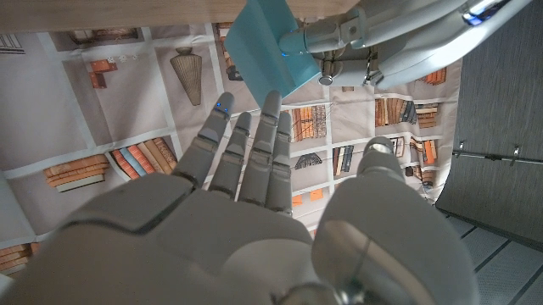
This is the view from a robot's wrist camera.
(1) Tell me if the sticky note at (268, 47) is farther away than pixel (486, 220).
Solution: No.
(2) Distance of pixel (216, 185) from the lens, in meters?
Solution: About 0.103 meters.
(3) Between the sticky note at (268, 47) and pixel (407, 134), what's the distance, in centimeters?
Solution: Around 90.7 centimeters, point to point.
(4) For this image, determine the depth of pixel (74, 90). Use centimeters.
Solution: The camera is 43.1 centimeters from pixel (74, 90).
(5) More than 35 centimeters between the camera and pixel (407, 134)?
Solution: Yes.
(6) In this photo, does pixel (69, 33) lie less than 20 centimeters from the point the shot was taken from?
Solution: No.
